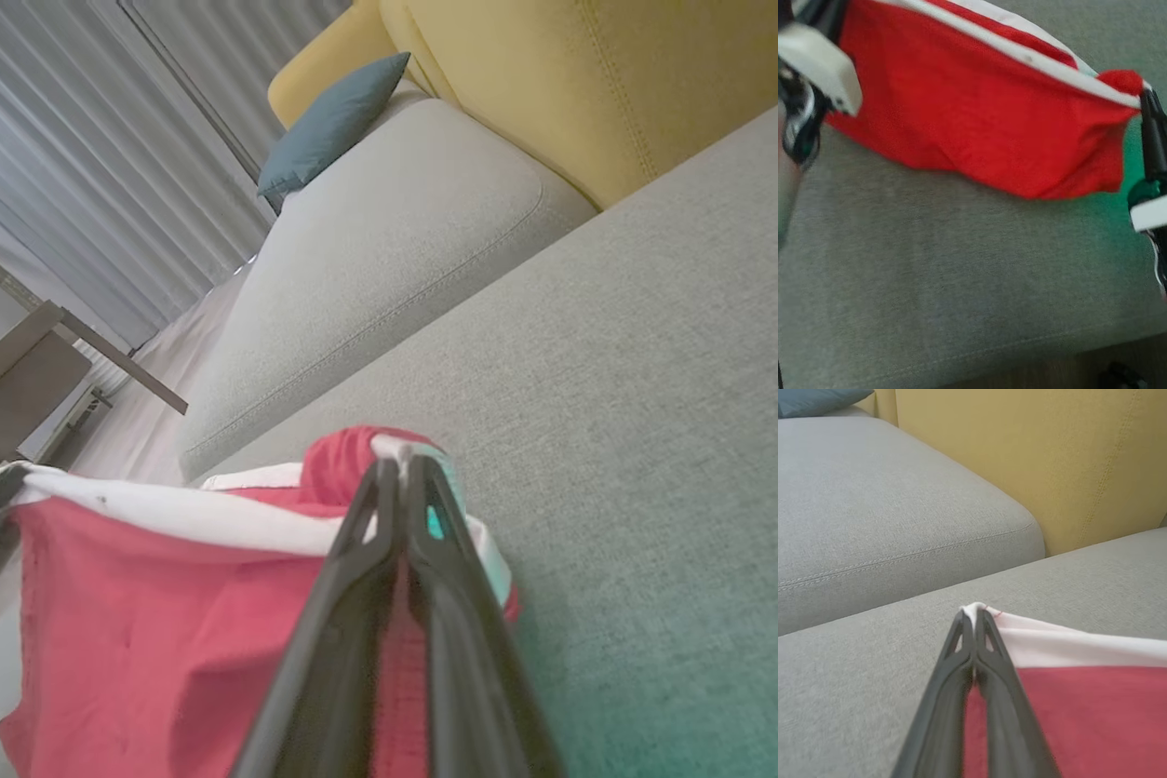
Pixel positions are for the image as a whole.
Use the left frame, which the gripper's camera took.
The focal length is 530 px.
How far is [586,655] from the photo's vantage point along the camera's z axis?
5.30 inches

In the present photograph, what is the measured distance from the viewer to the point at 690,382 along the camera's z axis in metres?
0.178

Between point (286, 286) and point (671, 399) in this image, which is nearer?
point (671, 399)

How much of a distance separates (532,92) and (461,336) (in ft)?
1.168

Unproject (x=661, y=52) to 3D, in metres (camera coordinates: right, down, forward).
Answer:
(0.194, -0.239, 0.385)

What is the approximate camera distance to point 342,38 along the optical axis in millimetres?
2439

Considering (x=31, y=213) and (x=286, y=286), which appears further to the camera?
(x=31, y=213)

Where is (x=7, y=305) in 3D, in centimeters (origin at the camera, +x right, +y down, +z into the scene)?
(-234.9, -51.4, 330.5)

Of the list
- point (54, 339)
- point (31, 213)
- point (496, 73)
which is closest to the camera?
point (496, 73)

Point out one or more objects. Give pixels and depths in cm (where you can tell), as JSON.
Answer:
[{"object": "garment", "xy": [158, 628]}, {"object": "teal pillow", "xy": [333, 119], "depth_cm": 154.5}]

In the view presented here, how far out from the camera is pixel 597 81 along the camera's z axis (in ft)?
1.370

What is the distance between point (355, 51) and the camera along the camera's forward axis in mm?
2449

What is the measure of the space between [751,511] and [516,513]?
0.229 ft

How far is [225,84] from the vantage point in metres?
3.315

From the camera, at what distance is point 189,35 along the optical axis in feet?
10.453

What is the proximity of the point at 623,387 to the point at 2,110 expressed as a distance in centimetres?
432.2

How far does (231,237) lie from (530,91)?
3.521 metres

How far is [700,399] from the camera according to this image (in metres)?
0.171
